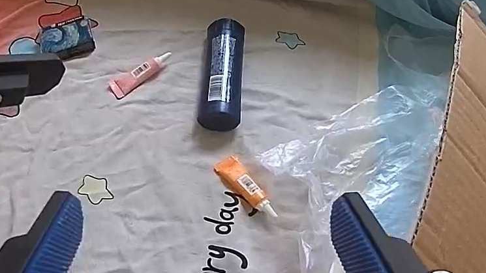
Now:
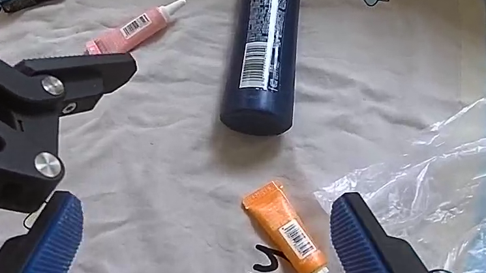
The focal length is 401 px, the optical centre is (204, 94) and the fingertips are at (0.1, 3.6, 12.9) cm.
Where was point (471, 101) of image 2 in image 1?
[360, 101]
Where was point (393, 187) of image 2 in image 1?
[303, 153]
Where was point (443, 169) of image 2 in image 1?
[336, 139]
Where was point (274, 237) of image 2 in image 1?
[235, 186]
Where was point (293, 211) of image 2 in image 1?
[246, 171]
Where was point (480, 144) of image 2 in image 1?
[363, 125]
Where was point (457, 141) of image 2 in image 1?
[349, 124]
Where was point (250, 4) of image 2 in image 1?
[212, 53]
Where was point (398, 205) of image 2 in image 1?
[308, 161]
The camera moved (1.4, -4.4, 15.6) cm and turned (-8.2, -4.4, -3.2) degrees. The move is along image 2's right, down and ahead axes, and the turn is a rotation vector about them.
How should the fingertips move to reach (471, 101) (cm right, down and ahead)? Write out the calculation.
In image 1: (360, 101)
Lens distortion: too large to triangulate
Depth ≈ 24.5 cm
Right of the camera ≈ 19.5 cm
Down from the camera ≈ 0.5 cm
Offset = (right, down, depth) − fingertips = (19.5, 0.5, 24.5) − (0.1, 3.6, 12.9) = (19.4, -3.1, 11.6) cm
Between the fingers? no
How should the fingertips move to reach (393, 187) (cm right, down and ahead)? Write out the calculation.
In image 1: (303, 153)
Lens distortion: too large to triangulate
Depth ≈ 20.4 cm
Right of the camera ≈ 10.6 cm
Down from the camera ≈ 5.2 cm
Offset = (right, down, depth) − fingertips = (10.6, 5.2, 20.4) − (0.1, 3.6, 12.9) = (10.5, 1.6, 7.5) cm
Between the fingers? no
